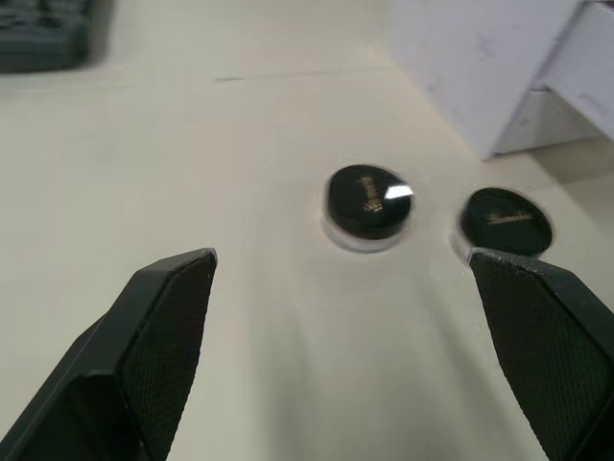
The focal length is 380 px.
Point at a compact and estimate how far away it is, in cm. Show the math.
Location: (367, 202)
Opposite edges: (368, 165), (368, 252)
Size in the image = 252 - 165 = 87 px
Actual size: about 5.6 cm
Depth = focal length * actual size / size in the image = 380 * 5.6 / 87 = 24.5 cm
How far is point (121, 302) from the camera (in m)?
0.07
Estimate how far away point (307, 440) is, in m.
0.16
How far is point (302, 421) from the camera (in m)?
0.17
